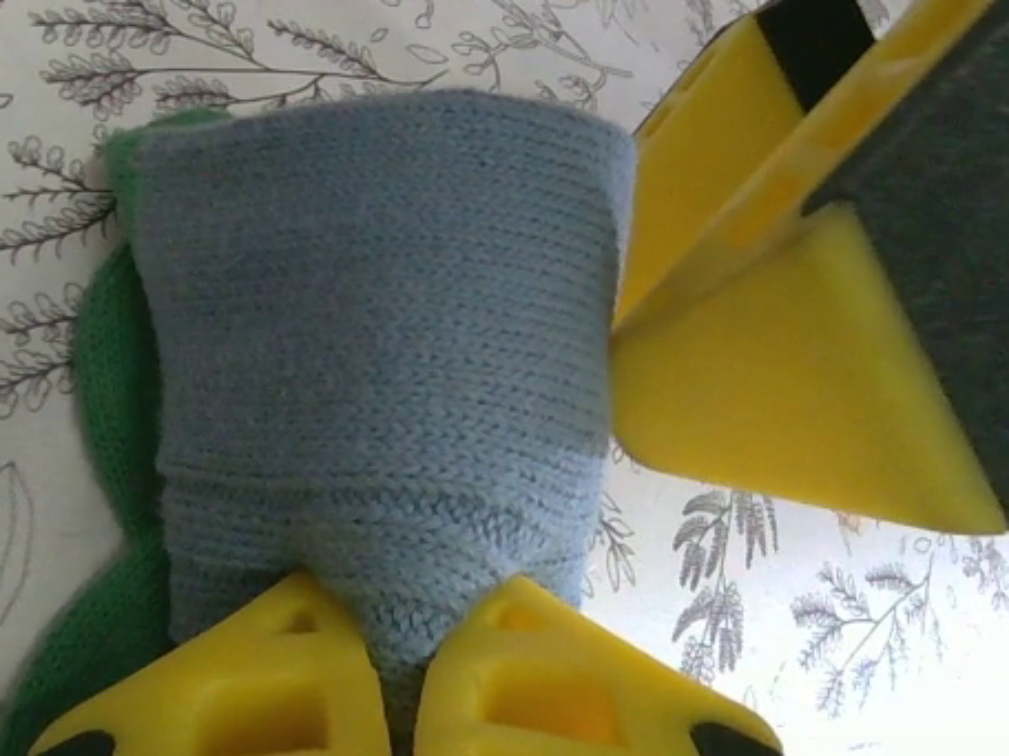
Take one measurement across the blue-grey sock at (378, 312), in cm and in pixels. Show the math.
Real span ≈ 5.4 cm
Edges: (362, 624), (389, 99)
Apparent span = √((389 - 362)² + (624 - 99)²) = 526 px
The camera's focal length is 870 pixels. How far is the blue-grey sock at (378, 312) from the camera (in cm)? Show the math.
Depth = focal length × real span / apparent span = 870 × 5.4 / 526 = 8.9 cm
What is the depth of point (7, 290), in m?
0.115
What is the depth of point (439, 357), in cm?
8.8
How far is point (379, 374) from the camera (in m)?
0.089
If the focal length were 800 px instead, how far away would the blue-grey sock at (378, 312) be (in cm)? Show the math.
Depth = focal length × real span / apparent span = 800 × 5.4 / 526 = 8.2 cm
